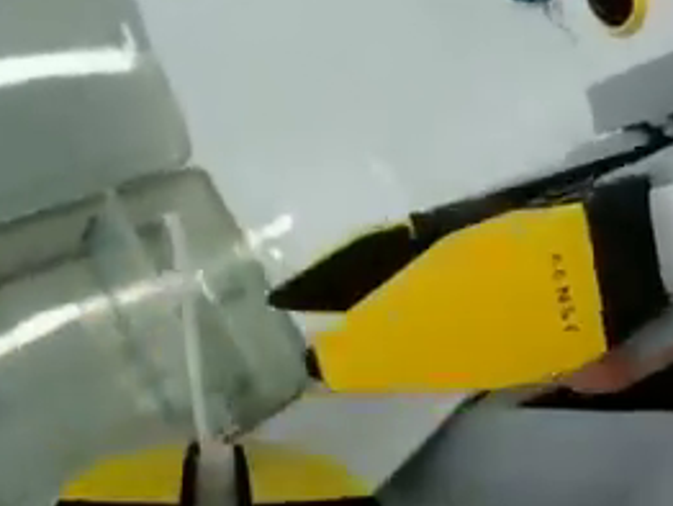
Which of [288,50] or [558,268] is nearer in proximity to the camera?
[558,268]

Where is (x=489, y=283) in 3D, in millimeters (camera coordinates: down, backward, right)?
(5, -87, 25)

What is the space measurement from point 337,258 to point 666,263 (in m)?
0.10

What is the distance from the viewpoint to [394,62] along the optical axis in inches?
19.69

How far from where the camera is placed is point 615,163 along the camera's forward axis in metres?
0.16

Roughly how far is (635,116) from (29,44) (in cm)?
25.2

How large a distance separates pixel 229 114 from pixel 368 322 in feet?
0.93

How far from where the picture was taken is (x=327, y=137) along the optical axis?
0.39 metres

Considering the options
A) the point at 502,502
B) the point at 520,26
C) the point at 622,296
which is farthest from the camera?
the point at 520,26

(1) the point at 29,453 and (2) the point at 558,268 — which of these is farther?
(1) the point at 29,453

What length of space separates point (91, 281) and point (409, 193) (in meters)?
0.26

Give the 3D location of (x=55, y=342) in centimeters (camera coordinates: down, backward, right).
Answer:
(4.3, -21.9, -12.3)

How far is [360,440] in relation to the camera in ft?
0.99

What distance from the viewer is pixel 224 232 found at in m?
0.25

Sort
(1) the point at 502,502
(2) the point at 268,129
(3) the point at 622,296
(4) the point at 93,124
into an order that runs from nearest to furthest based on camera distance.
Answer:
(3) the point at 622,296
(4) the point at 93,124
(1) the point at 502,502
(2) the point at 268,129

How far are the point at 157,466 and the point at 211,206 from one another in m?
0.17

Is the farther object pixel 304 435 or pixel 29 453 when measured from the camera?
pixel 304 435

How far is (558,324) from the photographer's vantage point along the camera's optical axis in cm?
8.4

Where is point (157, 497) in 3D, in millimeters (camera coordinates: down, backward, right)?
(43, -84, -28)

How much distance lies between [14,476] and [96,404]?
0.167ft

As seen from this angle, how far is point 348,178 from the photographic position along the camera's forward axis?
38.5 cm

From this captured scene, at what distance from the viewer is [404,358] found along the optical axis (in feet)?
0.29

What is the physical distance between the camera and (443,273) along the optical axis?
0.09 m
